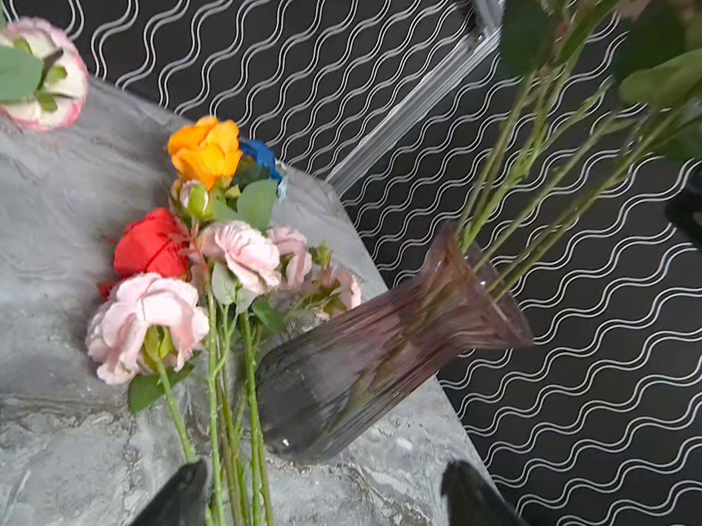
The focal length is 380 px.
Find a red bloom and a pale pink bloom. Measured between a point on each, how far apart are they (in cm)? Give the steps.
Red bloom: at (152, 243), depth ≈ 28.7 cm
Pale pink bloom: at (229, 241), depth ≈ 28.3 cm
Difference across the image ≈ 5.8 cm
Depth difference = 28.7 − 28.3 = 0.4 cm
Distance = √(difference across the image² + depth difference²) = √(5.8² + 0.4²) = 5.8 cm
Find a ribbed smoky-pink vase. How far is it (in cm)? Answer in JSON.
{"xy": [339, 373], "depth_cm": 28.9}
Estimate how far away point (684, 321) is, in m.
0.514
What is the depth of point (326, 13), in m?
0.538
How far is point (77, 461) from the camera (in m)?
0.219
